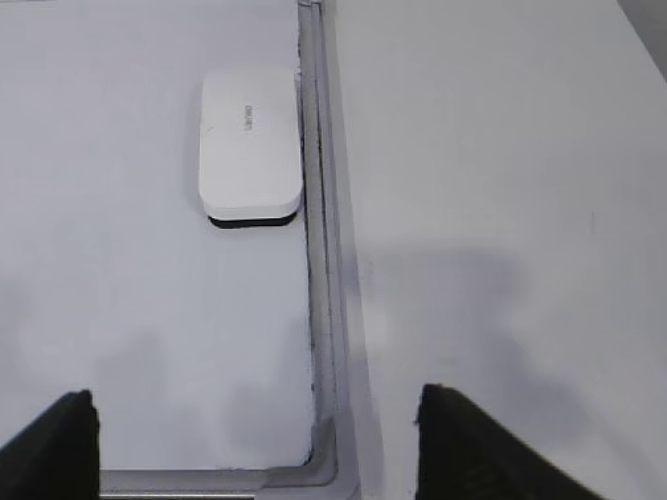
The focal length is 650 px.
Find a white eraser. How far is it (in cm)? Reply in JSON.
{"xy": [250, 148], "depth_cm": 40.1}
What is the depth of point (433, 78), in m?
0.474
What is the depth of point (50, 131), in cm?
45.3
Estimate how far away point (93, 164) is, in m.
0.432
